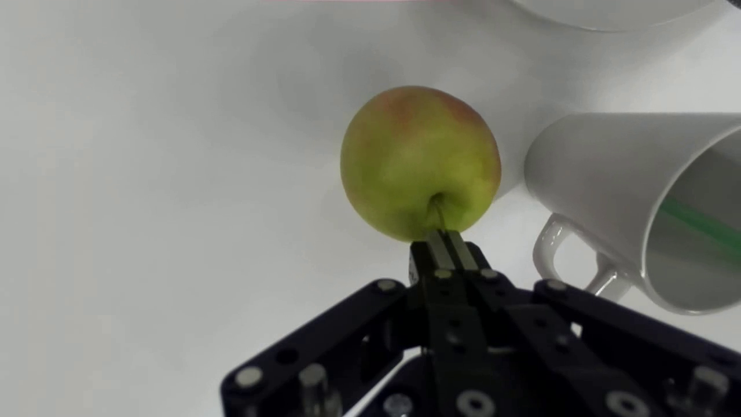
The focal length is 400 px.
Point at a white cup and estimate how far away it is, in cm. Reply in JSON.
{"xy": [634, 172], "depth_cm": 16.4}
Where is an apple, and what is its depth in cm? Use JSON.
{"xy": [420, 165], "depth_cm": 15.6}
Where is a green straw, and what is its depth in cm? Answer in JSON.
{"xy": [696, 219], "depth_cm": 19.7}
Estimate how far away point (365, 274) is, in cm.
26.2
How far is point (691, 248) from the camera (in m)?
0.196
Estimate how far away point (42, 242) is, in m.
0.220
